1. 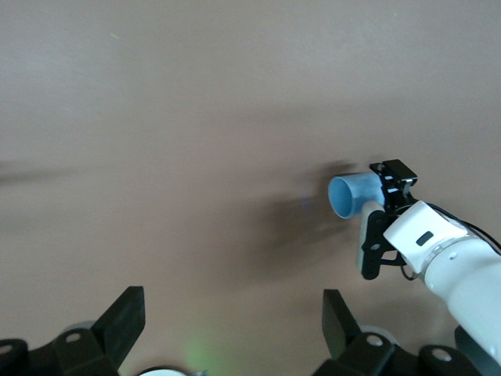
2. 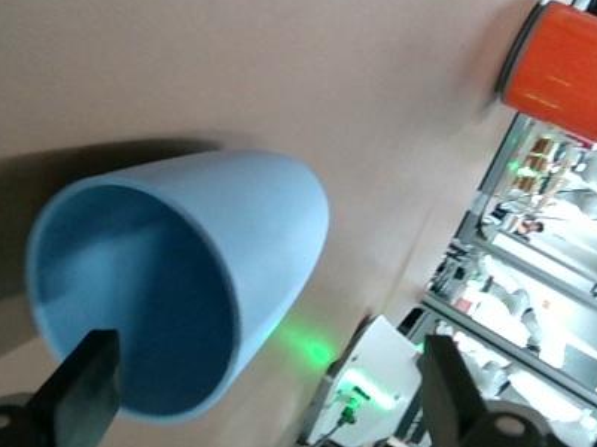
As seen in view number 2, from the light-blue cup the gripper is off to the right.
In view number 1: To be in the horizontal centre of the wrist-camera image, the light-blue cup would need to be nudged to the left.
